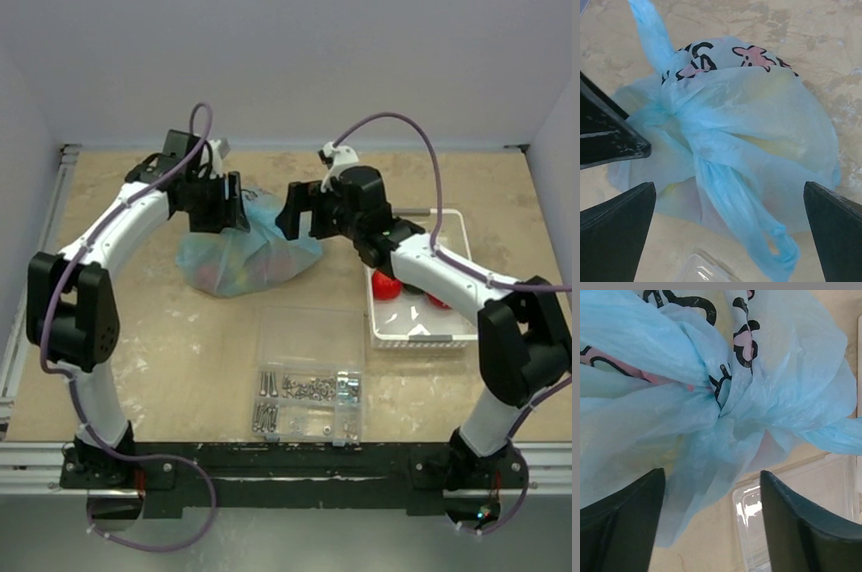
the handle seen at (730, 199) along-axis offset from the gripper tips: 0.013 metres.
